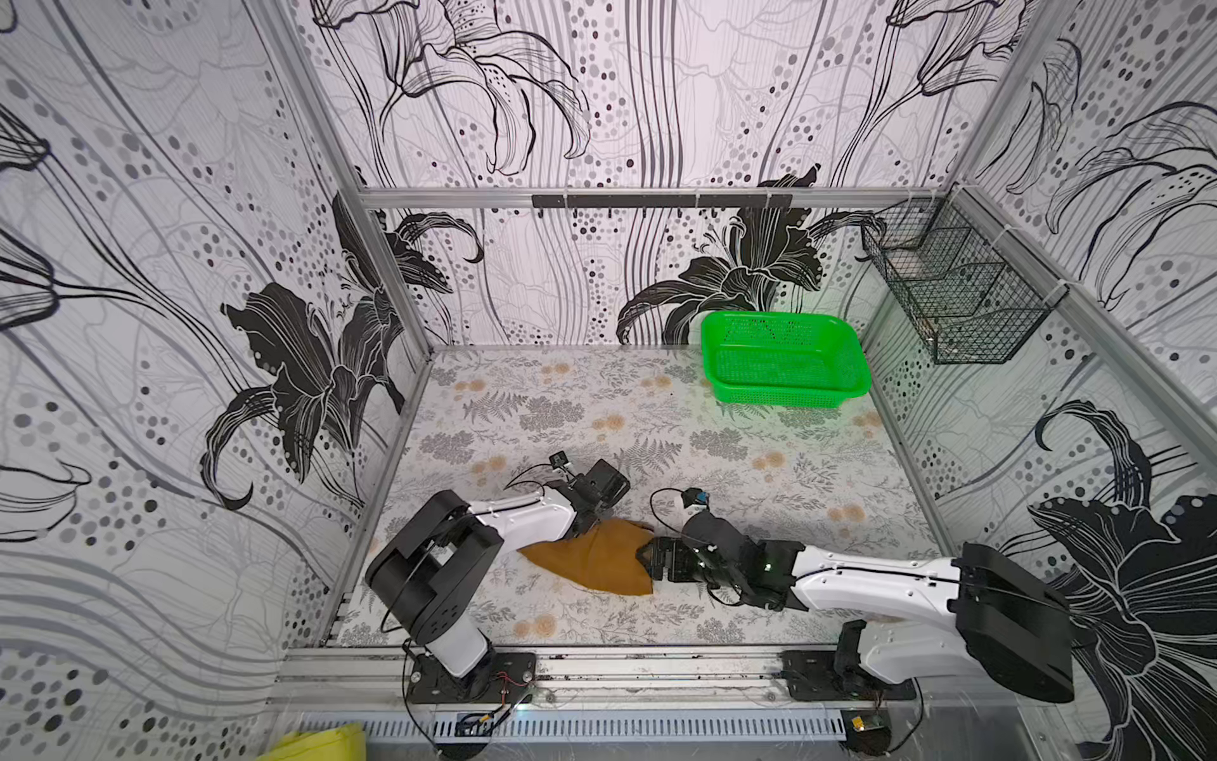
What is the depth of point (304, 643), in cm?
82.8
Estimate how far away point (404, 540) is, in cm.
48.4
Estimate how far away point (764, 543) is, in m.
0.657
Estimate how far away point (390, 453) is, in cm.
109.2
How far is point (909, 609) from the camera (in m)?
0.484
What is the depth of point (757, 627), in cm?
80.4
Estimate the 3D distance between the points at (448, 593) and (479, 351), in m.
0.860
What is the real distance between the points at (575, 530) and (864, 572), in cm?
37.4
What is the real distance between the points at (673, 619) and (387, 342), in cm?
87.8
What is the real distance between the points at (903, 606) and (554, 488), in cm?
44.3
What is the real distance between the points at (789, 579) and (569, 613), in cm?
41.9
